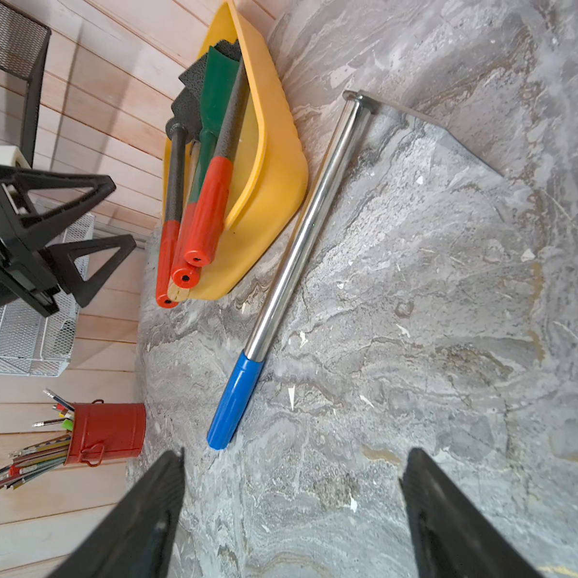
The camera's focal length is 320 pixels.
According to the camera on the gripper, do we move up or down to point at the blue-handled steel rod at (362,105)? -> Up.
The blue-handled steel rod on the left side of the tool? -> No.
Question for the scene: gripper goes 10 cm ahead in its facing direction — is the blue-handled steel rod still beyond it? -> Yes.
